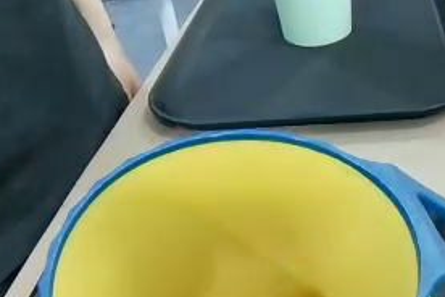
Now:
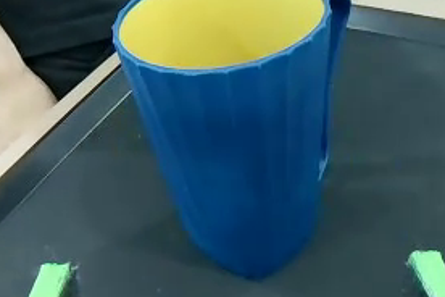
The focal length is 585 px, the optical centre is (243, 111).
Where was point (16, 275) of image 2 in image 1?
out of view
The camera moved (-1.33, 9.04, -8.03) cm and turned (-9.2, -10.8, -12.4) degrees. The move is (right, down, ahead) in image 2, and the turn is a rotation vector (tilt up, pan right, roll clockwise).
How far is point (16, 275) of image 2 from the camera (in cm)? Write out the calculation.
Same point in image 1: out of view, so can't triangulate
Estimated depth ≈ 26.6 cm
